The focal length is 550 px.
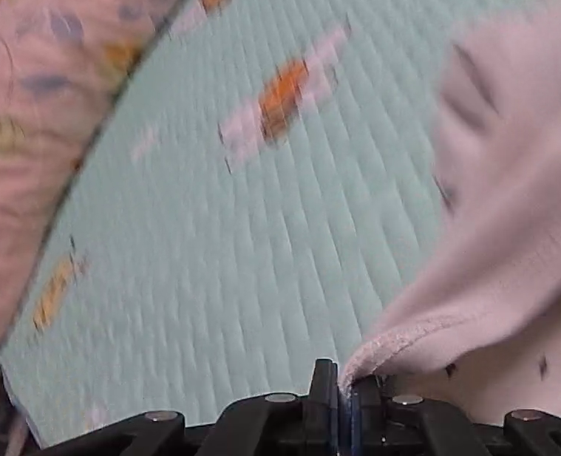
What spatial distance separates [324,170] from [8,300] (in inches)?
21.76

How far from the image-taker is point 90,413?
424 millimetres

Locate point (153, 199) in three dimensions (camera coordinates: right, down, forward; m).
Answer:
(-0.126, -0.029, 0.539)

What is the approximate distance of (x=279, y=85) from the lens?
46.9 cm

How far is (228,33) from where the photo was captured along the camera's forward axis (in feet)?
2.061

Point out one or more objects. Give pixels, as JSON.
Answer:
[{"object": "white garment", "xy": [553, 174]}]

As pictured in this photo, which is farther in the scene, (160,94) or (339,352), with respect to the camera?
(160,94)

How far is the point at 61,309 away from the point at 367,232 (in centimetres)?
41.6

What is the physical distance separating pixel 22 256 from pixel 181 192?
0.361m

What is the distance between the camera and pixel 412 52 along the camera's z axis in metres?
0.352

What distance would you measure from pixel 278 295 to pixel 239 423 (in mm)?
238

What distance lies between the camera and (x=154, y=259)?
1.533ft

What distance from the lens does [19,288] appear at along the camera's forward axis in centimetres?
71.2

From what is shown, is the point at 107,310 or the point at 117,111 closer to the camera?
the point at 107,310

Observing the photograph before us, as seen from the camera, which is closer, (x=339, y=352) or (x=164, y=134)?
(x=339, y=352)

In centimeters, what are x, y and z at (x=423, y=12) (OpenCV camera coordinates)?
(9.9, -15.6, 36.7)

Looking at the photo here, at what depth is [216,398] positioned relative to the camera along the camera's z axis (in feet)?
1.053

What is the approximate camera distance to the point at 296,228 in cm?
34.4
